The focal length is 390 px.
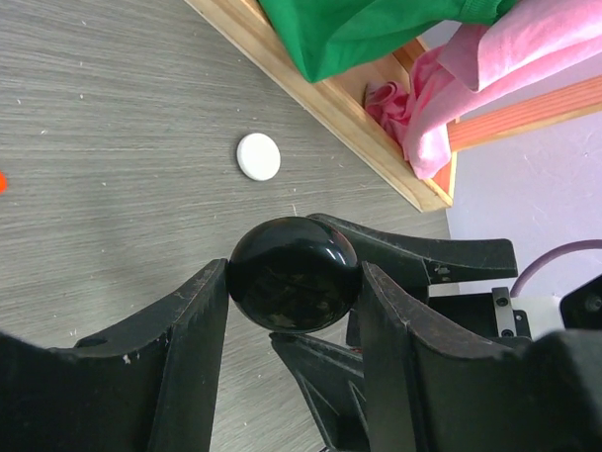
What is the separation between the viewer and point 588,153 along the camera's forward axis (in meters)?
0.584

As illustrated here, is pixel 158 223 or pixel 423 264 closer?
pixel 423 264

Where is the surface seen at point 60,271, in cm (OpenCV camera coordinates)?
(-17.3, 3.3, 27.4)

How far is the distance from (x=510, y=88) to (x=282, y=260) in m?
0.323

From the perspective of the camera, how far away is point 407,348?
81mm

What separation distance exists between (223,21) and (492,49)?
10.09 inches

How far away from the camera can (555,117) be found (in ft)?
1.699

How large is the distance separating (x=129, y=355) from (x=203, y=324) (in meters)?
0.045

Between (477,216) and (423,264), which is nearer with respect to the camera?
(423,264)

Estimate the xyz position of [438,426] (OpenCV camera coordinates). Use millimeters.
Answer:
(24, 34, 66)

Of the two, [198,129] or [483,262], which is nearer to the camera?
[483,262]

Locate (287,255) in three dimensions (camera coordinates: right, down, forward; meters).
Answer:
(-0.005, 0.010, 0.127)

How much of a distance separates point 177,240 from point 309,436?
25.5 centimetres

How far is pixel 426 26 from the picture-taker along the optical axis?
1.122 ft

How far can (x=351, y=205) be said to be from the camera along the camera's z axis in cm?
51.8

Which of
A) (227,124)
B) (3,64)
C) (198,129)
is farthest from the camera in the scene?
(227,124)

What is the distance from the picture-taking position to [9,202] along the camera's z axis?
0.258 m

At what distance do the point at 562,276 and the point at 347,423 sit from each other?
1.925 ft

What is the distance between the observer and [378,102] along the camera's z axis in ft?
1.750

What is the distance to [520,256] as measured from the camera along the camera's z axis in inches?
26.13

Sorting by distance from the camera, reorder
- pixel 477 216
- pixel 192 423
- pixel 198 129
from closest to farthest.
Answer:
pixel 192 423
pixel 198 129
pixel 477 216

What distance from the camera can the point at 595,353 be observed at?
0.036 m

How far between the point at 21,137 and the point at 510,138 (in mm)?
680
